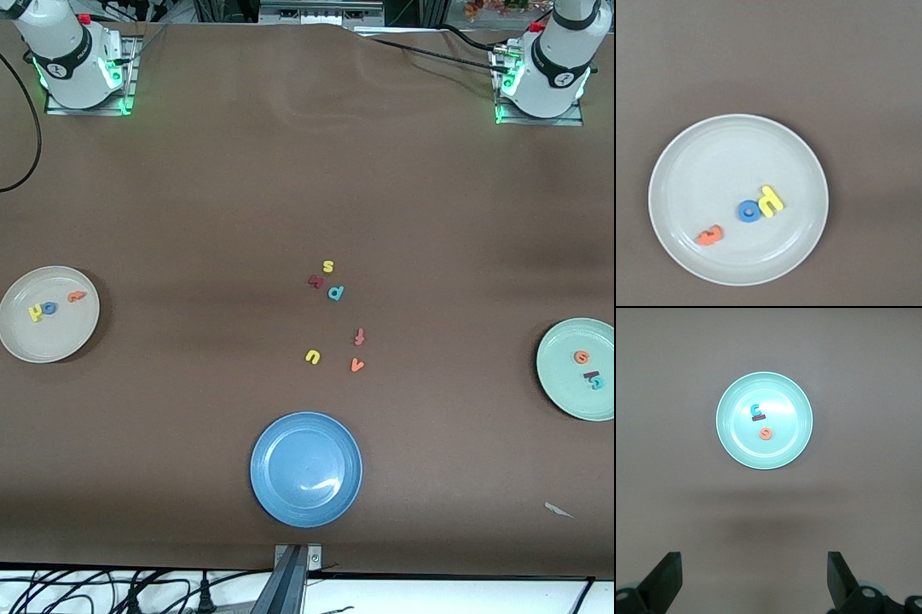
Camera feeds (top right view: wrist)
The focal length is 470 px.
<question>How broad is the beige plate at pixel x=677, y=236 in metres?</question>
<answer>0.199 metres</answer>
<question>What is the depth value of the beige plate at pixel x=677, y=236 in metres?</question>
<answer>0.537 metres</answer>
